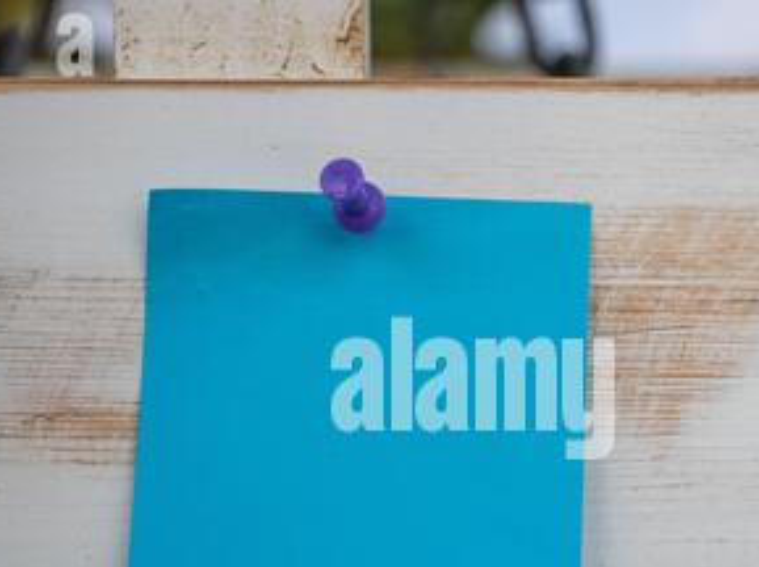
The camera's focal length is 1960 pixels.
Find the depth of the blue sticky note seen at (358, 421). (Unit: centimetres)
32.9 cm.
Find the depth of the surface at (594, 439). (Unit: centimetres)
33.4 cm.
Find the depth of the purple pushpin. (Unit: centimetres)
32.5 cm.
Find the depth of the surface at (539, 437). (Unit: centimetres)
32.9 cm.
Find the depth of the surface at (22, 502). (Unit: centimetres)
33.7 cm.
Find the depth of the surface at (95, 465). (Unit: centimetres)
33.6 cm.
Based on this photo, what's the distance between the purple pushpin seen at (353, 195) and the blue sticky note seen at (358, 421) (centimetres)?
3.8 cm.
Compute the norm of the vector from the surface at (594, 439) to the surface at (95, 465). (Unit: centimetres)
8.6 cm.
